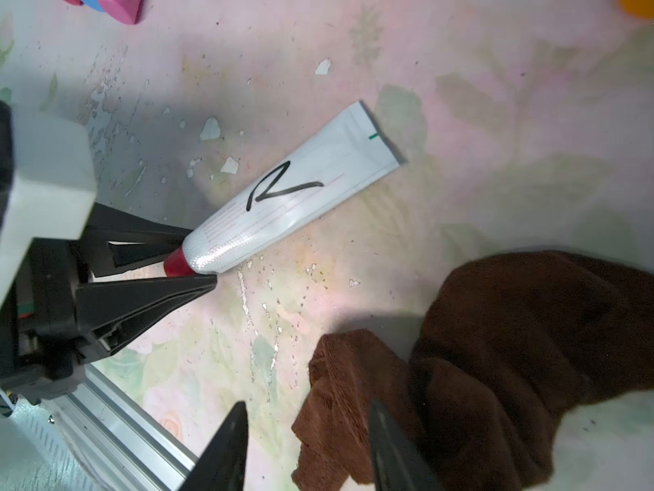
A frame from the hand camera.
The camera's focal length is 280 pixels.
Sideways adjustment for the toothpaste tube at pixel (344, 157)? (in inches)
1.1 inches right.
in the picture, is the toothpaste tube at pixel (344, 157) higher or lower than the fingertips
Higher.
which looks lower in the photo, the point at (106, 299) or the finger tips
The finger tips.
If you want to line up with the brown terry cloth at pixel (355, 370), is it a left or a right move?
Right.
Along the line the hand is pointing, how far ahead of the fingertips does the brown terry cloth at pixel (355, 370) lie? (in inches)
Approx. 1.5 inches.
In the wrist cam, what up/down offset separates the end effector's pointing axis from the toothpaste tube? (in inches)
2.3 inches up.
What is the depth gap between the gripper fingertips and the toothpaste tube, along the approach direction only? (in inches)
Approx. 4.9 inches.
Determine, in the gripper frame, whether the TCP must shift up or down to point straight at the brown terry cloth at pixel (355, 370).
Down.
